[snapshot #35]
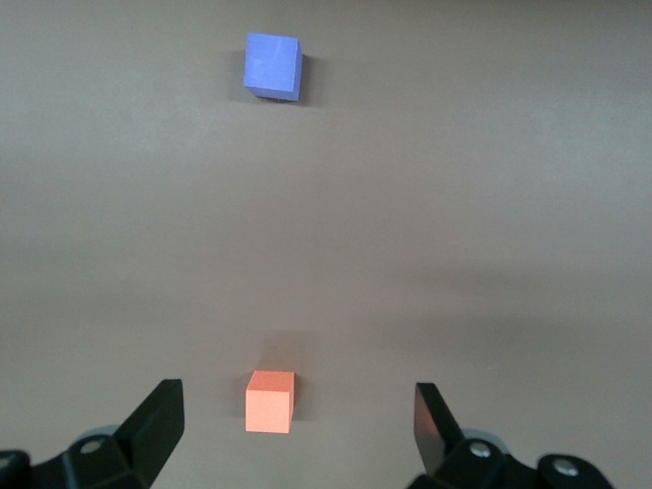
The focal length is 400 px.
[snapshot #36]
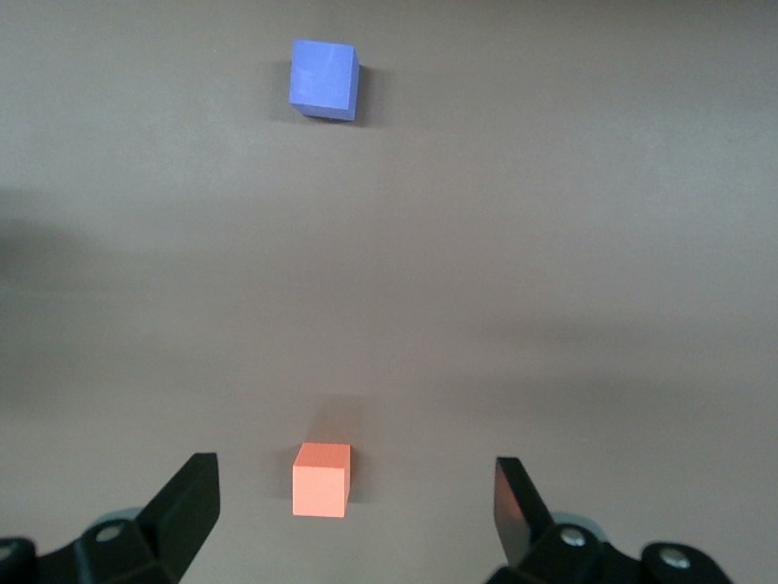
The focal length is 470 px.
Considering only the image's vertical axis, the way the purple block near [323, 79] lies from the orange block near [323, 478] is up.
